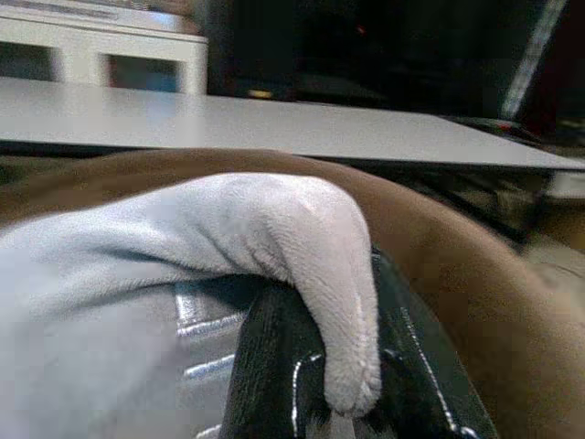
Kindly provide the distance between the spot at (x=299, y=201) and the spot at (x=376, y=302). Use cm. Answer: 2.2
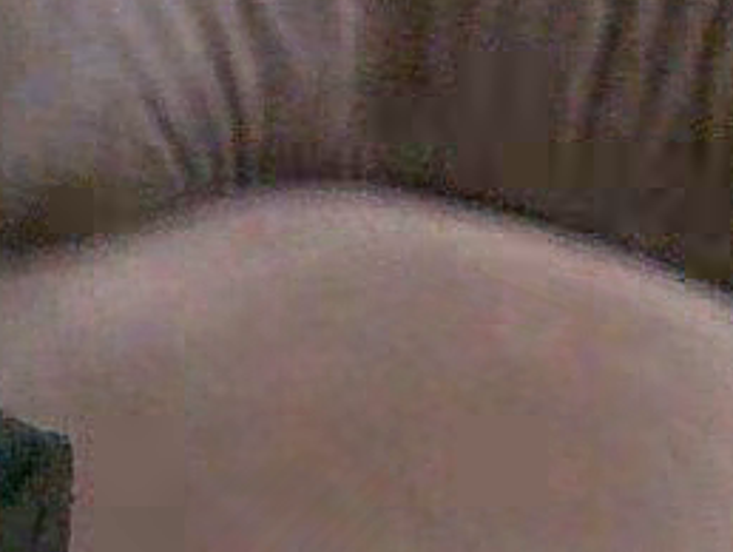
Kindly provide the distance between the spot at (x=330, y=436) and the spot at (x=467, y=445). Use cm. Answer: 6.7
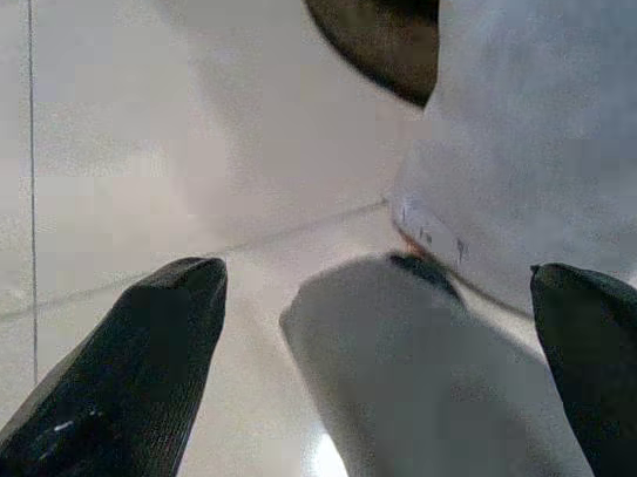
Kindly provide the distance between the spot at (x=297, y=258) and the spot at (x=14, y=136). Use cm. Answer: 42.5
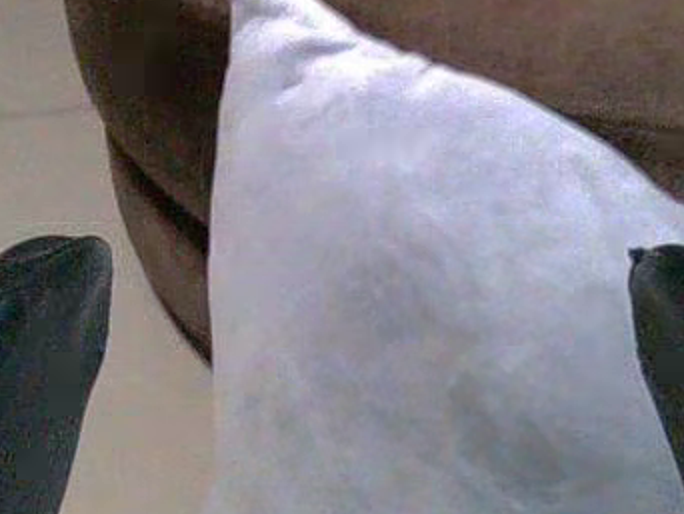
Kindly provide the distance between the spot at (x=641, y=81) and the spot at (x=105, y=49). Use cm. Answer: 29.2
